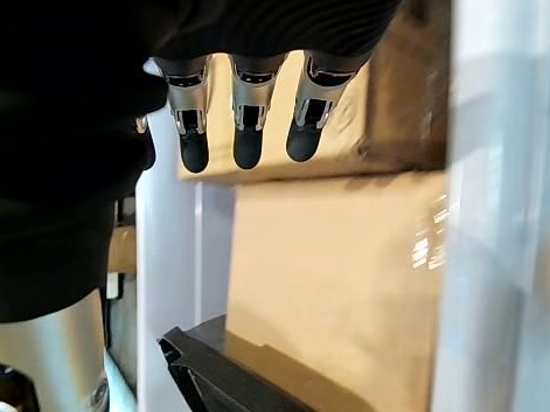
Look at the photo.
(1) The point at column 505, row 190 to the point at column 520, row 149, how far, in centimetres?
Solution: Approx. 1.8 centimetres
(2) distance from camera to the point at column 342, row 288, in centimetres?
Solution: Approx. 30.8 centimetres
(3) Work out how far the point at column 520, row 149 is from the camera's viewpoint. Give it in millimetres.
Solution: Approx. 167 millimetres
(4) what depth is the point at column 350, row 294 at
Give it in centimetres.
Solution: Approx. 30.3 centimetres
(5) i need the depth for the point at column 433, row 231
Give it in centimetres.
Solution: Approx. 25.7 centimetres
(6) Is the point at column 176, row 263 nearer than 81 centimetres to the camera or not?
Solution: Yes
